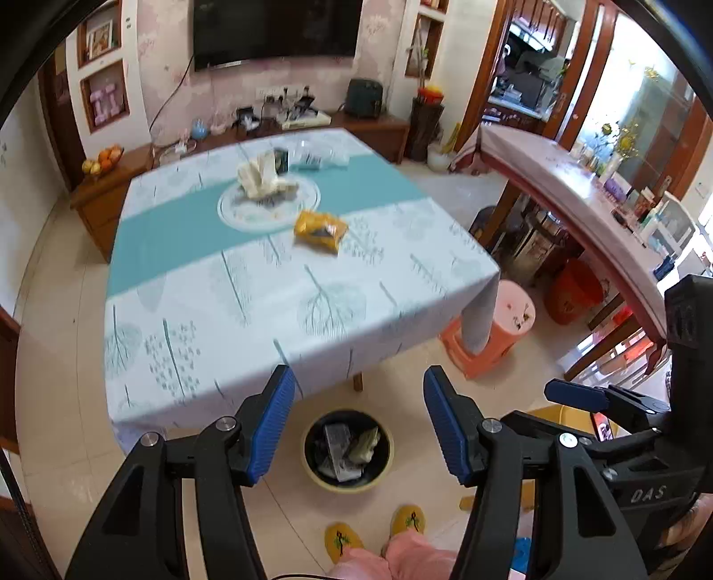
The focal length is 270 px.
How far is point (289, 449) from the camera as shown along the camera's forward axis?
81.4 cm

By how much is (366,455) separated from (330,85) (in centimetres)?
220.4

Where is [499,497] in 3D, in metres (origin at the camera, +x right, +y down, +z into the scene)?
(0.035, 0.048, 0.047)

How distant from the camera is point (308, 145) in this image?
0.641 meters

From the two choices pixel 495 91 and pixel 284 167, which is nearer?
pixel 284 167

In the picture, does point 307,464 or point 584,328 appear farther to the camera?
point 584,328

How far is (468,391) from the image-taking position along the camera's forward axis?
101.0 centimetres

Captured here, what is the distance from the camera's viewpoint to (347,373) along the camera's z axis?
0.455 meters

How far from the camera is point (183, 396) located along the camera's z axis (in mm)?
271

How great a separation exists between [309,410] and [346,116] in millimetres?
1916

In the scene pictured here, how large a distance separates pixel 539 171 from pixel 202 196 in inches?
42.75

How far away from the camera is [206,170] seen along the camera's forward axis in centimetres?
55.0

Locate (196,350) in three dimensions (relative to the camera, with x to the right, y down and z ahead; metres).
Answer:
(-0.203, 0.062, 0.307)

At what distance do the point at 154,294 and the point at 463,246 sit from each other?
1.770ft

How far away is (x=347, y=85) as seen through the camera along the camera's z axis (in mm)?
1614

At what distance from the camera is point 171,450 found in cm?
6.5

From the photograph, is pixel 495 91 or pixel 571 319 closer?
pixel 571 319

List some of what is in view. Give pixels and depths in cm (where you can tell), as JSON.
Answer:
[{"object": "table", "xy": [276, 277], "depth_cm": 38.9}, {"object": "round dark bin", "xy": [348, 451], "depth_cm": 73.6}, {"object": "yellow snack wrapper", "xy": [320, 230], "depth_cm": 40.8}, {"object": "pink stool", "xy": [499, 330], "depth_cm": 83.9}, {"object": "glass plate", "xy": [236, 210]}, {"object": "wooden counter", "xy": [373, 132], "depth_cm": 166.5}]
